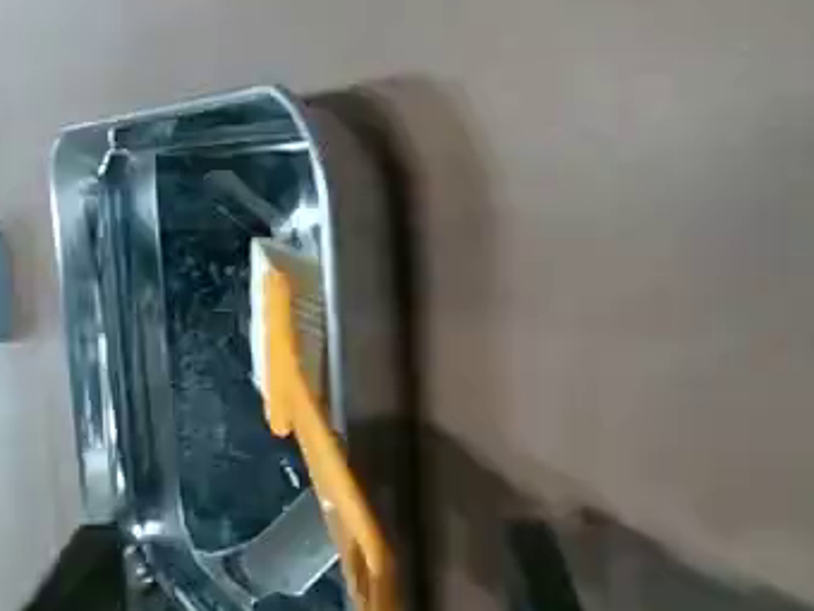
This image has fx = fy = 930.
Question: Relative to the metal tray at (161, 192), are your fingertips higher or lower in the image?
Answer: Lower.

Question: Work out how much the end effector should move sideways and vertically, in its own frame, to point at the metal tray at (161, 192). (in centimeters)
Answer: 7 cm to the left, 4 cm up.

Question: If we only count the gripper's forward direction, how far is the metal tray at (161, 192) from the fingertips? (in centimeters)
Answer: 20 cm.

